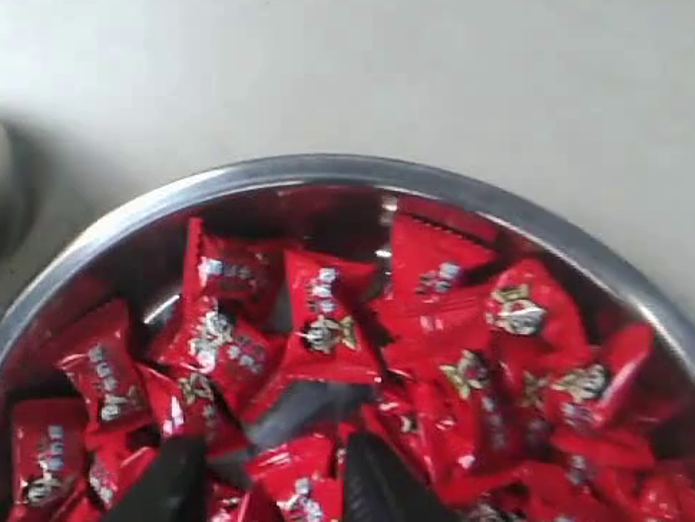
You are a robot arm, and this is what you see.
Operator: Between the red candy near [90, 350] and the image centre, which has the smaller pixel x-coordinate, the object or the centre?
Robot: the object
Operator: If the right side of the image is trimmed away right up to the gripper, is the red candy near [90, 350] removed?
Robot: no
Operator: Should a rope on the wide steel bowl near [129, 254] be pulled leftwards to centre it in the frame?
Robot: no
